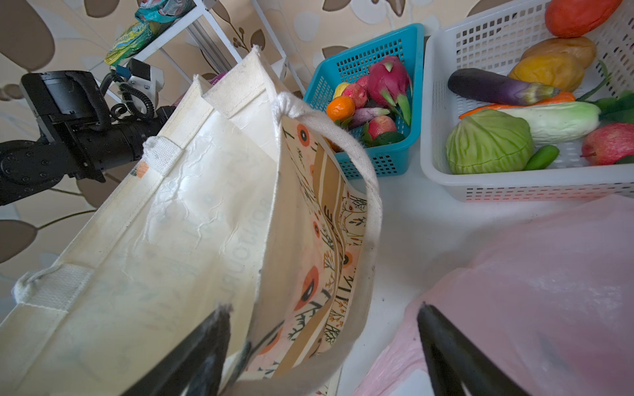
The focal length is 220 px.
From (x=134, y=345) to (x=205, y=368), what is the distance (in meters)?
0.201

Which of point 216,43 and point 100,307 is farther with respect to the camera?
point 216,43

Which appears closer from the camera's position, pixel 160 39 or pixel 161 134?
pixel 161 134

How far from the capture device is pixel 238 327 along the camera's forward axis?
0.997 feet

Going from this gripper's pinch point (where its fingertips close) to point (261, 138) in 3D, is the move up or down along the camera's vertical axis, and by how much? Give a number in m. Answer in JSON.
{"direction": "up", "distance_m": 0.110}

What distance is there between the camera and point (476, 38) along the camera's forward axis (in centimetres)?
41.3

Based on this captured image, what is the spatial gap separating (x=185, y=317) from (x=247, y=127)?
0.712 feet

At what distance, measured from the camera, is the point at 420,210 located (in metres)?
0.361

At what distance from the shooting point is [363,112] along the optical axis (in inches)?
18.64

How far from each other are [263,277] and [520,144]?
12.82 inches

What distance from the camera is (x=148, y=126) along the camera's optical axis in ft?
1.132

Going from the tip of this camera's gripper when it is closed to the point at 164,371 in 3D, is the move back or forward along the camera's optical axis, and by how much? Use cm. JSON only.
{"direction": "back", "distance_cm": 2.8}

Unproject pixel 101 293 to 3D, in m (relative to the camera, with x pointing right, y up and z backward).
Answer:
(-0.211, -0.089, -0.209)

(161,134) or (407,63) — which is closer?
(161,134)

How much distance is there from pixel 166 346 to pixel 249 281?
4.59 inches

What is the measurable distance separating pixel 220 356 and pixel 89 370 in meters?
0.195

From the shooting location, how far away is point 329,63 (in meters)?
0.587

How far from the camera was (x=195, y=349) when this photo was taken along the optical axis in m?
0.077

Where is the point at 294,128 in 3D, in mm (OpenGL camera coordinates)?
(-22, 44, -162)

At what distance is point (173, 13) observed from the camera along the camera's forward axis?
0.364 meters

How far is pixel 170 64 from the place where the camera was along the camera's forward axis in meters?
0.655

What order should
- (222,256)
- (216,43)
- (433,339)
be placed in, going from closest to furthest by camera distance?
(433,339) < (222,256) < (216,43)

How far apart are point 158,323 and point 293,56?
0.663 m

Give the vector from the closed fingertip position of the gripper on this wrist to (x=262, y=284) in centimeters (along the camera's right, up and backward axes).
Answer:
(-2.7, 1.2, -0.4)

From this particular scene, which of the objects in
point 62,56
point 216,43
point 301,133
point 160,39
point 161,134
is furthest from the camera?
point 216,43

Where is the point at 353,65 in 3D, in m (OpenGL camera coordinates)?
(0.074, 0.310, -0.578)

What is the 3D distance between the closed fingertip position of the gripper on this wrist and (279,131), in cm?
10.2
